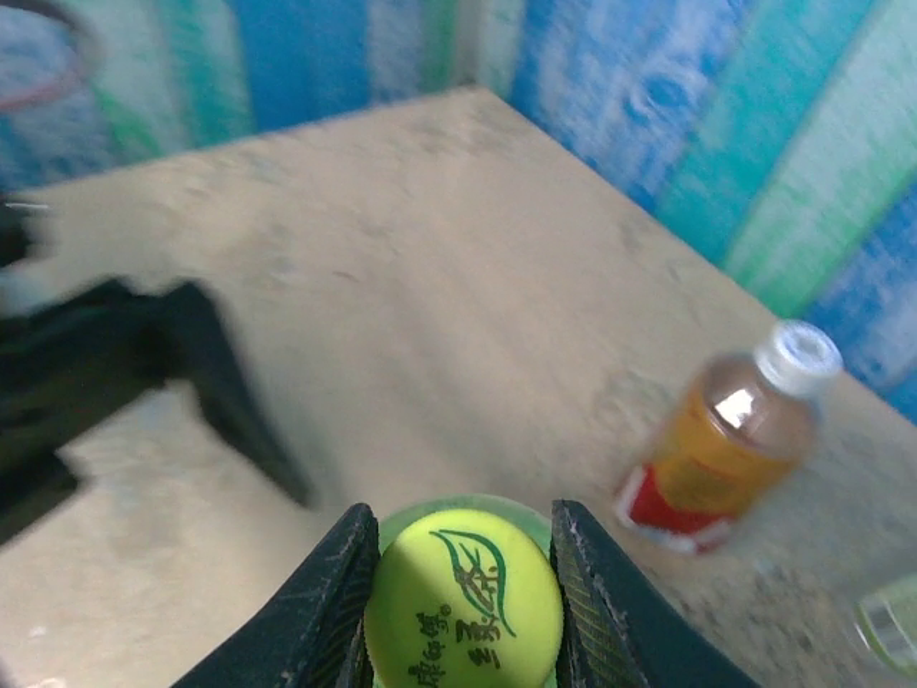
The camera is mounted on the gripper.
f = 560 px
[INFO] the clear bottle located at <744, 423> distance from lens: 10.8 inches.
